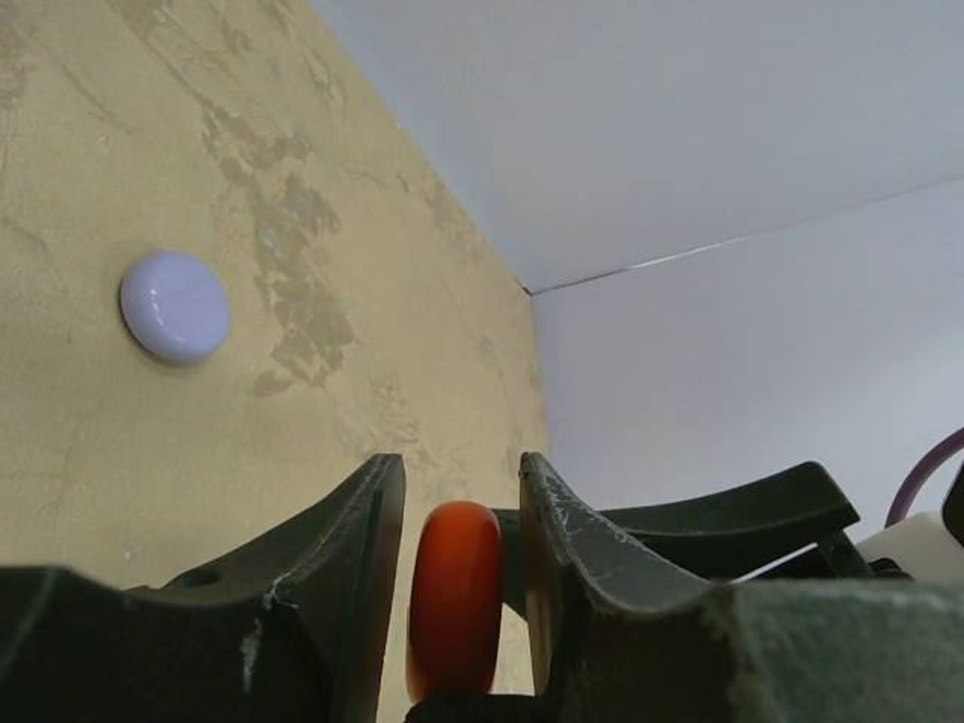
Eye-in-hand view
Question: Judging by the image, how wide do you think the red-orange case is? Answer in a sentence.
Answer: Edge to edge, the red-orange case spans 0.8 inches.

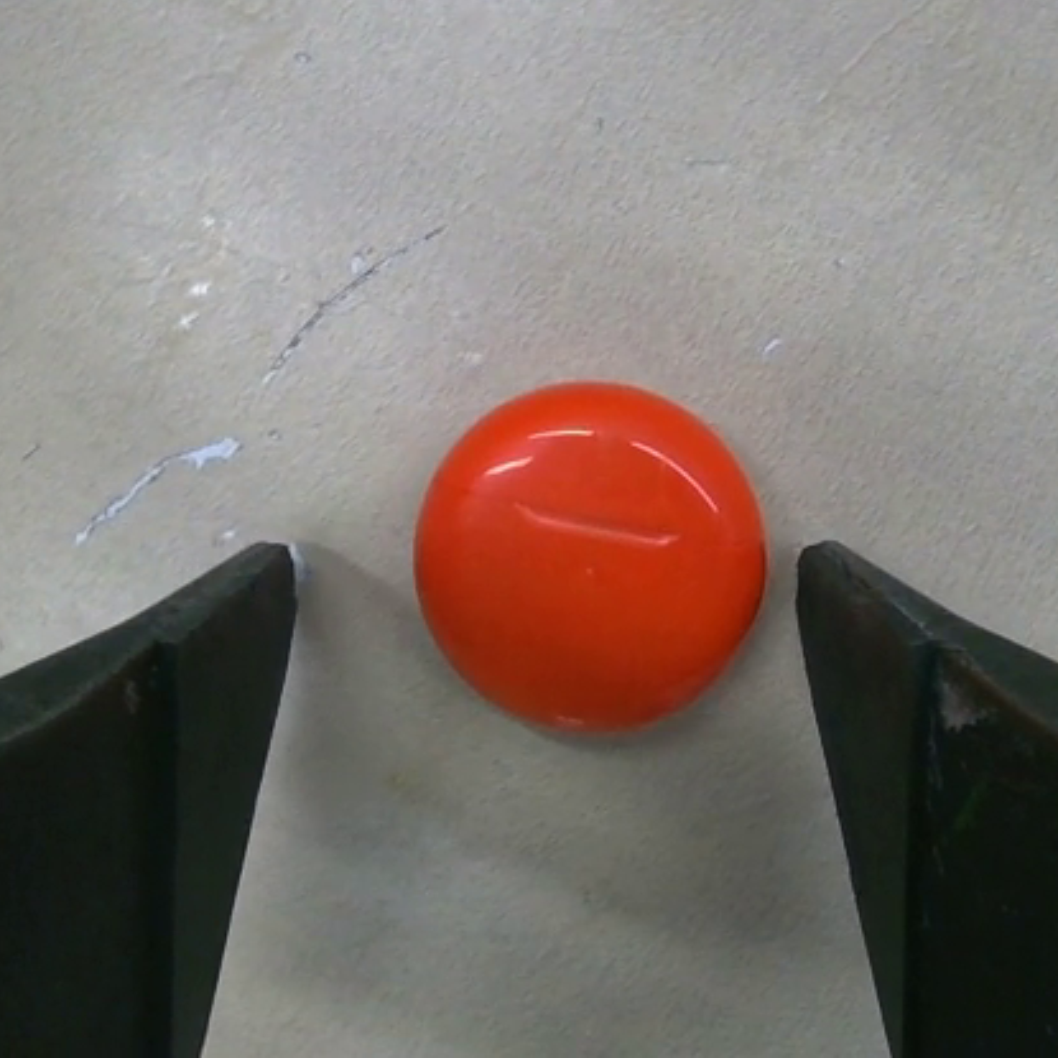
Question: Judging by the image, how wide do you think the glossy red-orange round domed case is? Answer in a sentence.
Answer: Edge to edge, the glossy red-orange round domed case spans 2.0 inches.

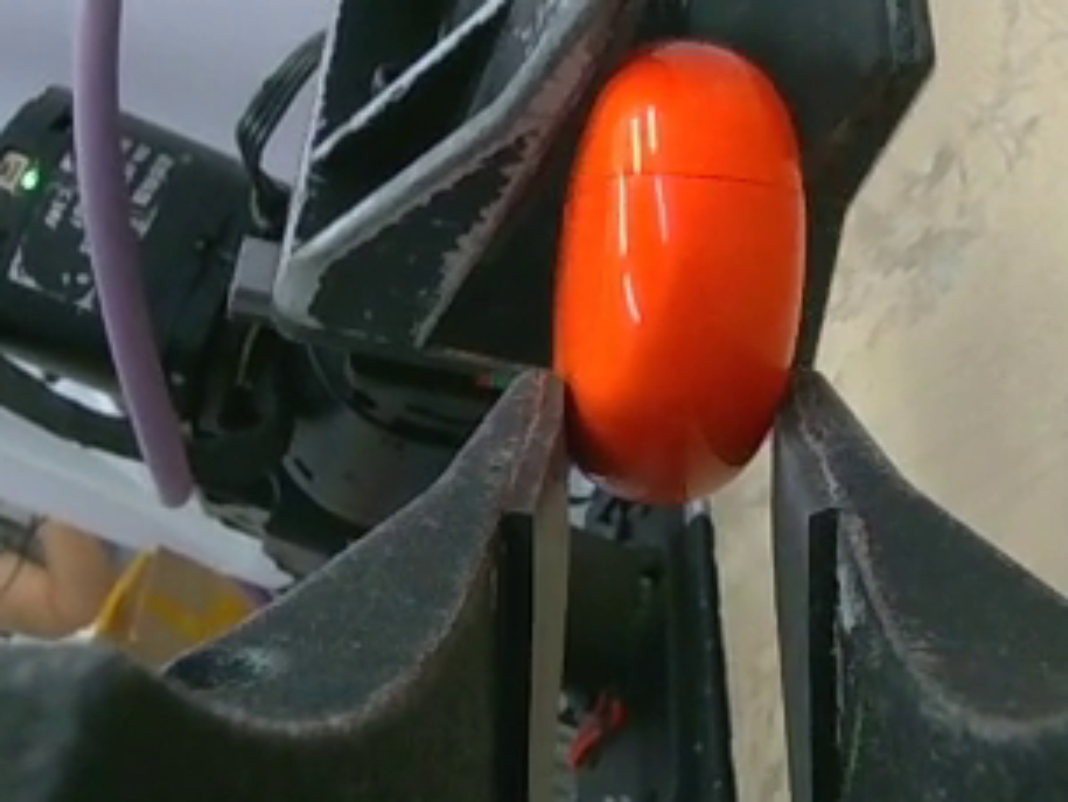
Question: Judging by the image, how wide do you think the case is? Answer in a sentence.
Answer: Edge to edge, the case spans 1.0 inches.

